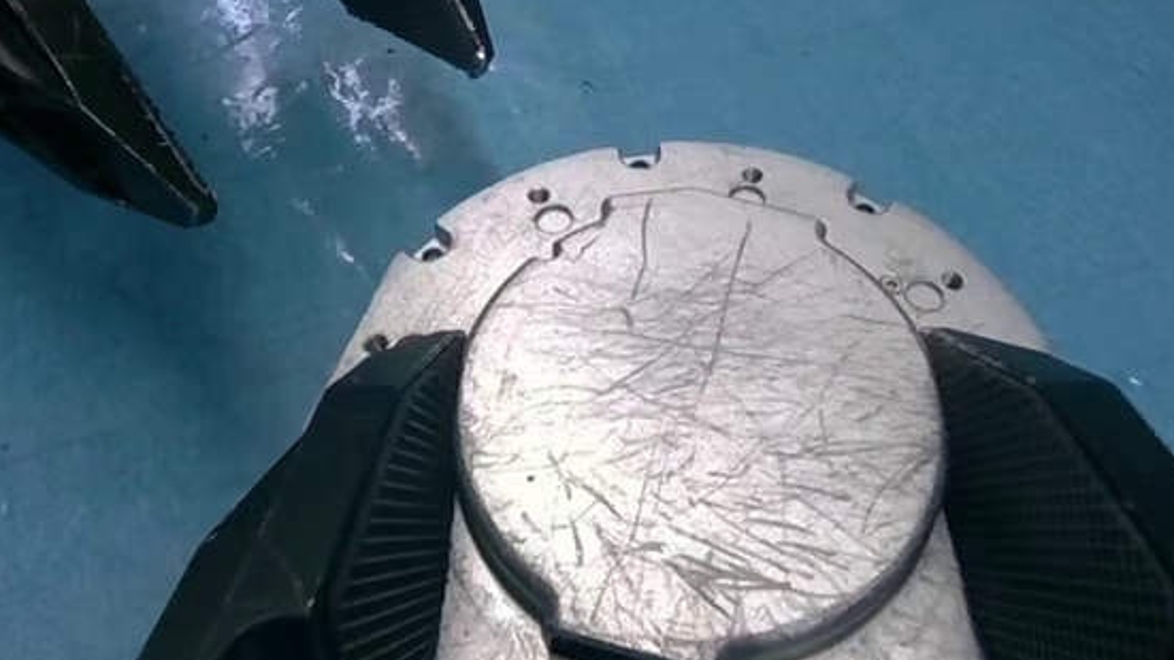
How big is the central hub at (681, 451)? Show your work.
True size ≈ 5.6 cm
Edge pixels: (508, 584), (887, 295)
Size in pixels = √((887 − 508)² + (584 − 295)²) = 477 px
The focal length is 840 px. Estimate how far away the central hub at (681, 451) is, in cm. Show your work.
Depth = focal length × true size ÷ size in pixels = 840 × 5.6 ÷ 477 = 9.9 cm
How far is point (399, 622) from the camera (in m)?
0.075
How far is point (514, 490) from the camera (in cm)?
8.8
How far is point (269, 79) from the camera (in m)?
0.190
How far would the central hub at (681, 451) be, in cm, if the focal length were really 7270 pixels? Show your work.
Depth = focal length × true size ÷ size in pixels = 7270 × 5.6 ÷ 477 = 85.4 cm
